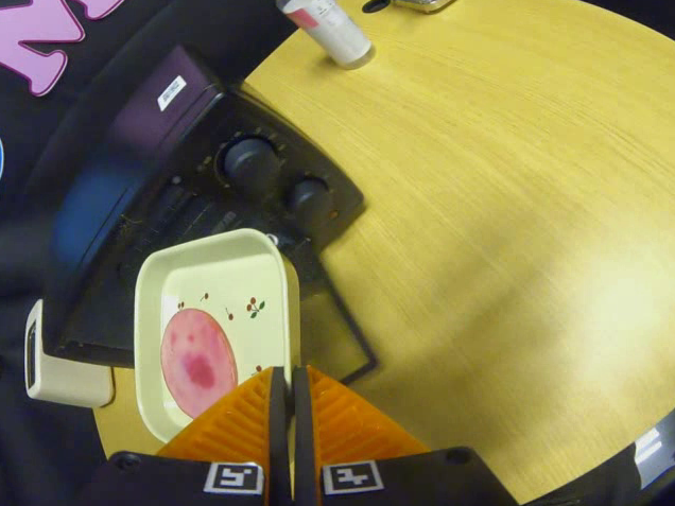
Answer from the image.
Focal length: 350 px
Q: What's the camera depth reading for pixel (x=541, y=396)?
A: Approximately 19 cm.
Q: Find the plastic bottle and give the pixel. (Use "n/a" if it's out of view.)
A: (x=327, y=18)
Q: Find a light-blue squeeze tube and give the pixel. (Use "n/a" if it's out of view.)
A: n/a
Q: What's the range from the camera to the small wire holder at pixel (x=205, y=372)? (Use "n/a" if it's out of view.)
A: n/a
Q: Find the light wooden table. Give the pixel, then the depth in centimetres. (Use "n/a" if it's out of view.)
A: (x=553, y=208), 23 cm
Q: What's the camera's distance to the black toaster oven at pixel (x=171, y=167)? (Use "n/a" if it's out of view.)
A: Approximately 20 cm.
